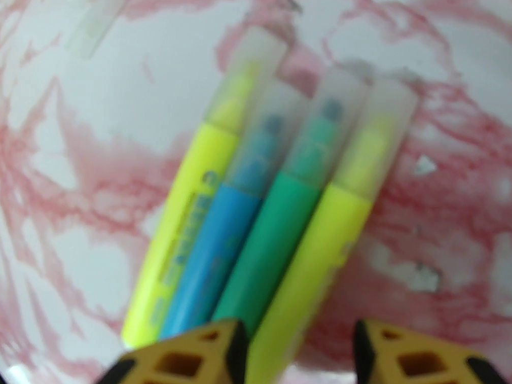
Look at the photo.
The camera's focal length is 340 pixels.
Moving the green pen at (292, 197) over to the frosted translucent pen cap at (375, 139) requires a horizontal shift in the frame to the right.
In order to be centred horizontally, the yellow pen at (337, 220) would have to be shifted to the left.
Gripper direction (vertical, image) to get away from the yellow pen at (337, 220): down.
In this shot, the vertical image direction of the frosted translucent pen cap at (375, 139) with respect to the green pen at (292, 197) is up.
